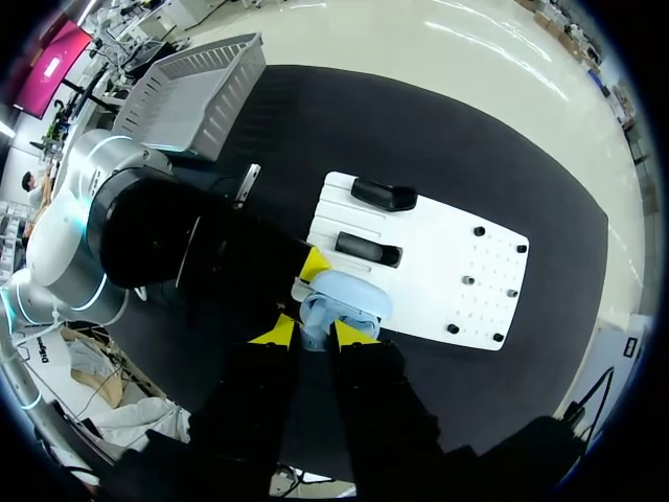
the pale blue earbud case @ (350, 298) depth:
10.7 cm
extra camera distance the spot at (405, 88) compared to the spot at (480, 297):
4.2 cm
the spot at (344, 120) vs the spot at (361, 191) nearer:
the spot at (361, 191)
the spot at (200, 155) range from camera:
25.7 cm
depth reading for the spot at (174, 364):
28.2 cm
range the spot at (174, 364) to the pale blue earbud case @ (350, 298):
37.4 cm
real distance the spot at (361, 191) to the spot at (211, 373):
33.3 cm
